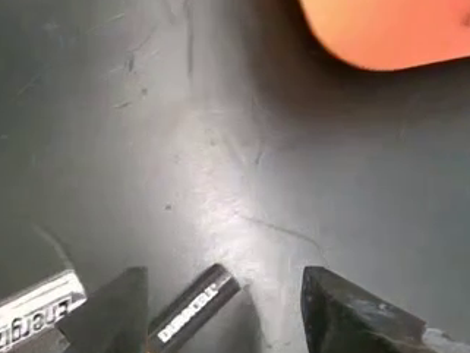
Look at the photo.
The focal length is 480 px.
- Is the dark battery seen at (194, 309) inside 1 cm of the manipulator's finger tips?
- no
